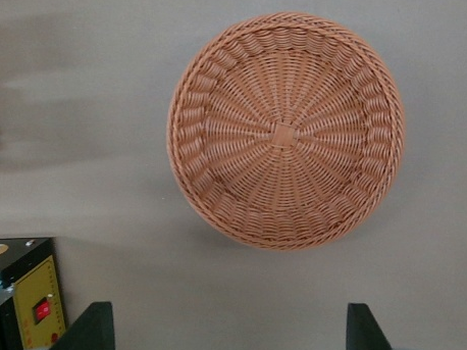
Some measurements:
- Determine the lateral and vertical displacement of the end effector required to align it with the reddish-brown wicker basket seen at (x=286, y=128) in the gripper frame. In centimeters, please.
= right: 4.5, up: 6.2
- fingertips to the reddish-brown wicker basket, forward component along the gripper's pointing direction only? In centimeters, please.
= 37.6
